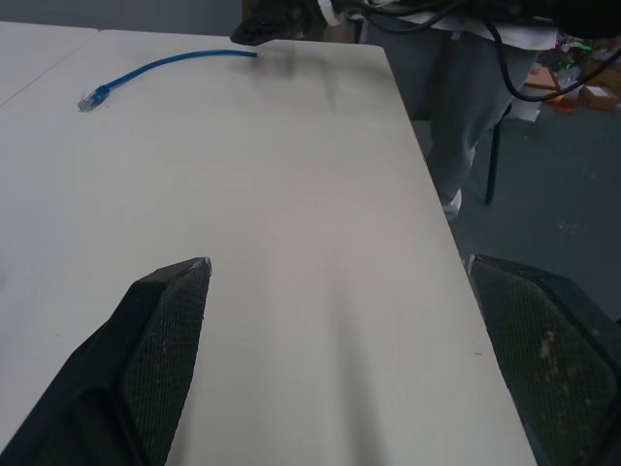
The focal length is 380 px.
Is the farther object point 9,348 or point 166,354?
point 9,348

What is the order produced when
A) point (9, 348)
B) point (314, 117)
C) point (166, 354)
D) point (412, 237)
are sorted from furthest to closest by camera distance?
point (314, 117), point (412, 237), point (9, 348), point (166, 354)

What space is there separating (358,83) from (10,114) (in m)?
0.34

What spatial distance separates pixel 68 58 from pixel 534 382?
0.55 metres

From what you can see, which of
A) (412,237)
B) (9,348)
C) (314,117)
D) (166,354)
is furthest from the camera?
(314,117)

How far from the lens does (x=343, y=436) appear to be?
0.550 ft

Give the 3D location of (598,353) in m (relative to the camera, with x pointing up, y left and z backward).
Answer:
(-0.019, -0.046, -0.060)

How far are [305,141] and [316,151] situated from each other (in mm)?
20

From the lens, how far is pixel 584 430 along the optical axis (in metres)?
0.06

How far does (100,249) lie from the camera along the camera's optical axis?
0.755 ft

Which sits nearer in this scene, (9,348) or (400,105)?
(9,348)

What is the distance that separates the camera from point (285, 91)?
401mm

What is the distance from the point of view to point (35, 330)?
19.1 cm

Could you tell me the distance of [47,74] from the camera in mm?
407

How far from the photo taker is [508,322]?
3.26 inches

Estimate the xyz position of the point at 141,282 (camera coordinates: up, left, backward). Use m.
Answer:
(-0.010, 0.035, -0.079)

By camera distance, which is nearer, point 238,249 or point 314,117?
point 238,249

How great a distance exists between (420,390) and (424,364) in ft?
0.05

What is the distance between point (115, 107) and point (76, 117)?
36 mm

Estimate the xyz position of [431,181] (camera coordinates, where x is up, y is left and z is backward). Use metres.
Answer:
(0.043, -0.097, -0.308)

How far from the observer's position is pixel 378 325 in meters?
0.21

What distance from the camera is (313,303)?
8.46 inches

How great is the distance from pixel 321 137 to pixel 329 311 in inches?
7.31
